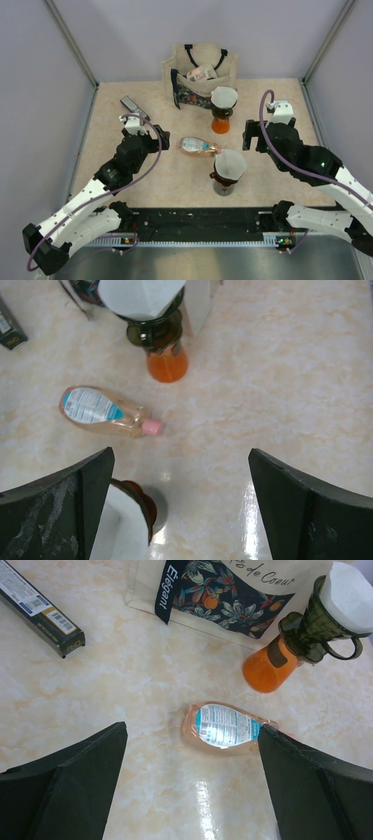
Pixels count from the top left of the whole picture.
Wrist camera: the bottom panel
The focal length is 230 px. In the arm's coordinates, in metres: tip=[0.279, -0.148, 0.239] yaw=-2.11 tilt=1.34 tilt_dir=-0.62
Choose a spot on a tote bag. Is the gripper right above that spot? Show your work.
Tote bag: pixel (233, 589)
Where the gripper would land: (142, 776)
Gap right in the picture ≈ 0.105 m
Gap up in the picture ≈ 0.286 m
Picture right, in the arm's axes = (cos(yaw), sin(yaw)) = (cos(-2.11), sin(-2.11)) = (-0.513, -0.858)
Picture up, in the arm's axes = (-sin(yaw), cos(yaw)) = (0.858, -0.513)
Move = gap right × picture right + gap up × picture up = 0.105 × (-0.513, -0.858) + 0.286 × (0.858, -0.513) = (0.192, -0.237) m
Target = tip + move = (0.279, -0.148) + (0.192, -0.237) = (0.471, -0.385) m
Distance to move = √(0.192² + (-0.237)²) = 0.305 m
Lined up (within 0.02 m)? 0.305 ≥ 0.02, so no
